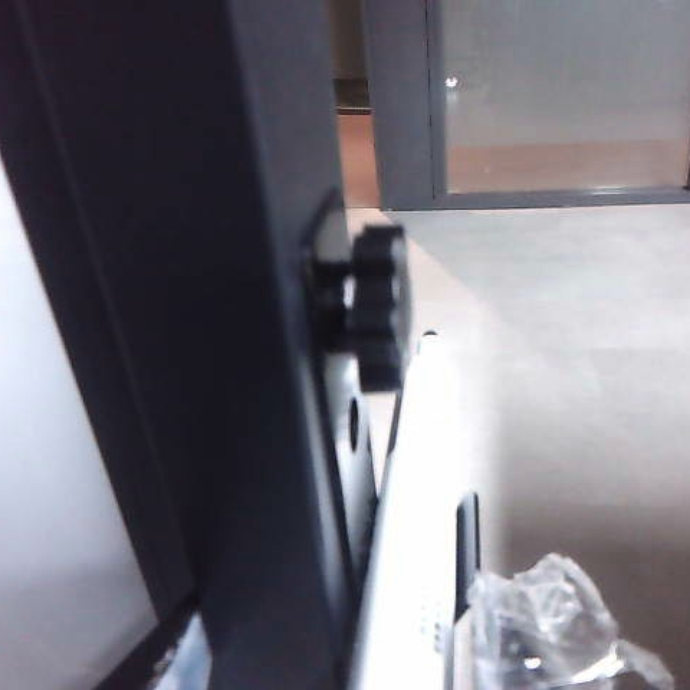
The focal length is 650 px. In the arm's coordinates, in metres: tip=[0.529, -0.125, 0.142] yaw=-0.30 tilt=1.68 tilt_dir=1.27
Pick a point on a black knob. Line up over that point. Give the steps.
Black knob: pixel (371, 305)
Where the gripper would land: (345, 597)
Offset right in the image ≈ 0.007 m
Offset up in the image ≈ 0.004 m
Image right, in the arm's axes = (cos(yaw), sin(yaw)) = (cos(-0.30), sin(-0.30)) = (0.955, -0.296)
Image up, in the arm's axes = (-sin(yaw), cos(yaw)) = (0.296, 0.955)
Move = offset right × image right + offset up × image up = 0.007 × (0.955, -0.296) + 0.004 × (0.296, 0.955) = (0.008, 0.002) m
Goal = tip + move = (0.529, -0.125) + (0.008, 0.002) = (0.537, -0.123) m
Length of the move = √(0.008² + 0.002²) = 0.008 m
Lined up to begin with (within 0.02 m)? 0.008 < 0.02, so yes
